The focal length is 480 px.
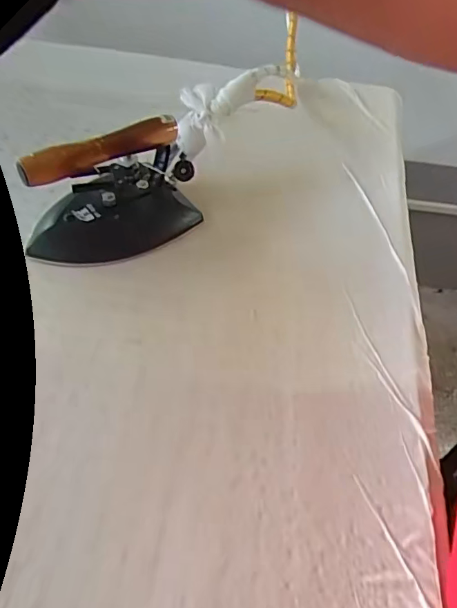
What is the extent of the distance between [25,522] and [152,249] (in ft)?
0.994

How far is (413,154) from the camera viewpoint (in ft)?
4.287

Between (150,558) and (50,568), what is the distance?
0.073 m

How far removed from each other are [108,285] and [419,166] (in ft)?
3.649

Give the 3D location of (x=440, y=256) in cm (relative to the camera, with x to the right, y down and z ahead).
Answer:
(68.6, -15.5, 155.0)

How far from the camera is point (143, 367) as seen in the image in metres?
0.467

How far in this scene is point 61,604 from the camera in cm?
33.9

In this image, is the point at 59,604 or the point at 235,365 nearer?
the point at 59,604

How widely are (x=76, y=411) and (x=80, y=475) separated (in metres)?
0.059

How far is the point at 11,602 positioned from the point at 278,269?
15.79 inches

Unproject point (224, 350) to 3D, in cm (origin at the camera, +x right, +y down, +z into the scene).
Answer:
(-0.4, 4.8, 48.9)

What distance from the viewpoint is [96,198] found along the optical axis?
0.551 m

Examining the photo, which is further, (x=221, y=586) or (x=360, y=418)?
(x=360, y=418)

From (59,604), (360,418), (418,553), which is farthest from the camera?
(360,418)

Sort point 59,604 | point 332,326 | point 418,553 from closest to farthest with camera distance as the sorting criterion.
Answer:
point 59,604 < point 418,553 < point 332,326

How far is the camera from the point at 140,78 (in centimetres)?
87.8

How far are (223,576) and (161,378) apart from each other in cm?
17.9

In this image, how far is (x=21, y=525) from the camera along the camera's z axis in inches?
14.66

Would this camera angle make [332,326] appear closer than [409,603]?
No

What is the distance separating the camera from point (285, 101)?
63.1 centimetres

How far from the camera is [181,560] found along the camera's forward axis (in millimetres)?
367

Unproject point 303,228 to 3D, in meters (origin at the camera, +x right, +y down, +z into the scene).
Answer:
(0.094, -0.095, 0.601)

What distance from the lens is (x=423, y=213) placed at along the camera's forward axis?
1.435m
